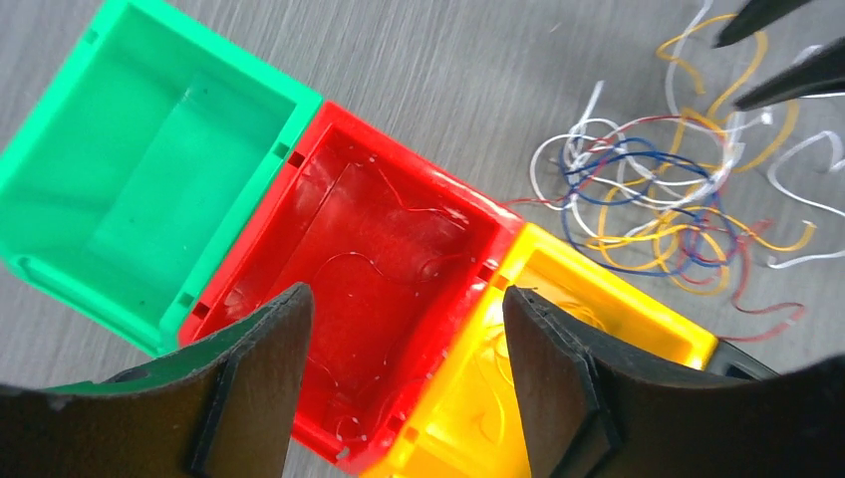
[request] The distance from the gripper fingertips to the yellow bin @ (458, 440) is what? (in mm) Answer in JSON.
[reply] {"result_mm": 188}
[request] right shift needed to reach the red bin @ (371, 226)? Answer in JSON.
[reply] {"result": false}
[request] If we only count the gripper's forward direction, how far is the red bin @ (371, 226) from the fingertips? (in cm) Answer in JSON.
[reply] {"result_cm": 11.5}
